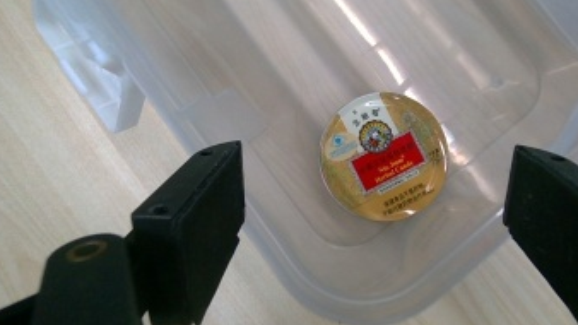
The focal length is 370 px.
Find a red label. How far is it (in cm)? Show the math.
Location: (382, 166)
Edges: (359, 175), (417, 146)
Apparent size = sqrt((417 - 359)^2 + (175 - 146)^2) = 65 px
Actual size ≈ 3.5 cm
Distance from the camera = focal length * actual size / apparent size = 370 * 3.5 / 65 = 19.9 cm
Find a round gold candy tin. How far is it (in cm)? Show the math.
Location: (382, 141)
Edges: (383, 93), (383, 219)
Apparent size = 219 - 93 = 126 px
Actual size ≈ 6.8 cm
Distance from the camera = focal length * actual size / apparent size = 370 * 6.8 / 126 = 20.0 cm
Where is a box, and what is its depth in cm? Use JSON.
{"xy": [529, 29], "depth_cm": 24.3}
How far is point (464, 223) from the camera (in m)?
0.227
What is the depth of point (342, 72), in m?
0.233
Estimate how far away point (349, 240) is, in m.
0.223
